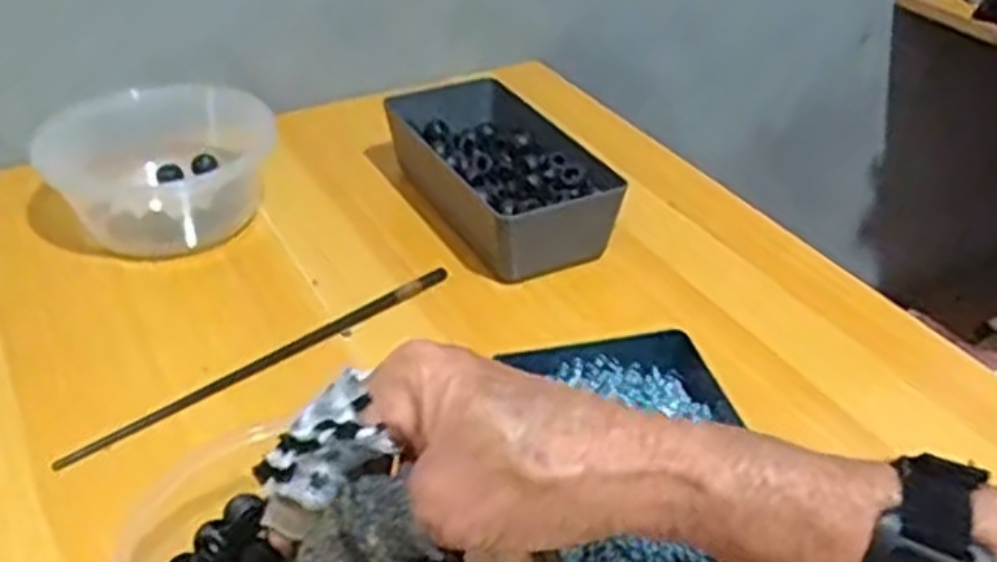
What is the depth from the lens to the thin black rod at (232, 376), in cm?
52.1
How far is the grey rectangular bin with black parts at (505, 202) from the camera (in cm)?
64.7
